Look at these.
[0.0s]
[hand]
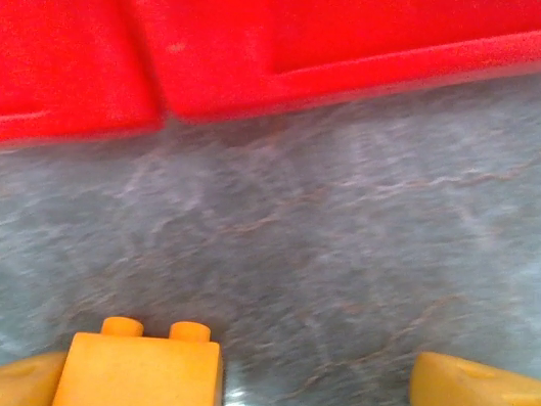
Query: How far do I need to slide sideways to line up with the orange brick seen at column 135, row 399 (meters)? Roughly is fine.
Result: 0.02 m left.
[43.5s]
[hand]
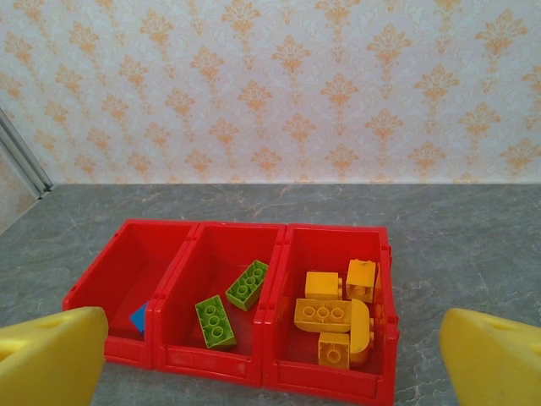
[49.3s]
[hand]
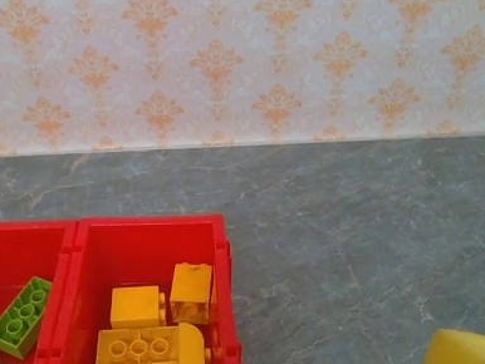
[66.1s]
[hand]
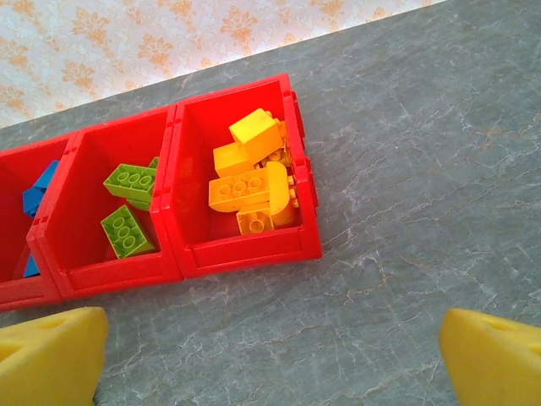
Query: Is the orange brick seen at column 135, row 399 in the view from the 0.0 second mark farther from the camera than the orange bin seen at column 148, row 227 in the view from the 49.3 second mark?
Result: No.
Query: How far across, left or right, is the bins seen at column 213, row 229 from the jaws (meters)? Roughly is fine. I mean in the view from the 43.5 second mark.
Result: 0.08 m left.
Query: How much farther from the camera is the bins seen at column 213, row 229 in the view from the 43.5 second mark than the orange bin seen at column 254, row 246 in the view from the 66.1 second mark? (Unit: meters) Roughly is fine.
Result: 0.17 m.
